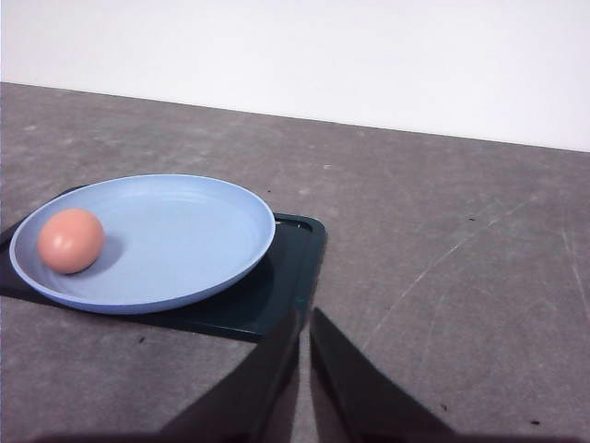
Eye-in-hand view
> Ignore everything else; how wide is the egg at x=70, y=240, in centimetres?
about 4.9 centimetres
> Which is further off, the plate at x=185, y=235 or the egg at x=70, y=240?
the plate
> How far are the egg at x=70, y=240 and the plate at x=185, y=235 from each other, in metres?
about 0.094 metres
